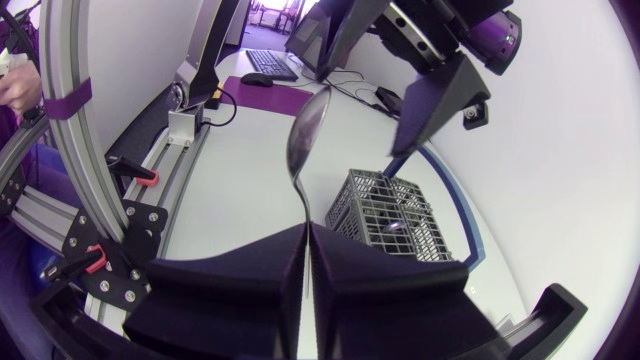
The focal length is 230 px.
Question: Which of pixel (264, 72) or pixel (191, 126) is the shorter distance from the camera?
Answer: Pixel (191, 126)

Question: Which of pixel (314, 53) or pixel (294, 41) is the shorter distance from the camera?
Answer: Pixel (314, 53)

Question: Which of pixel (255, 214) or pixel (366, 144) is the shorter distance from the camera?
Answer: Pixel (255, 214)

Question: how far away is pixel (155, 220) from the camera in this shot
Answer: 0.256 m

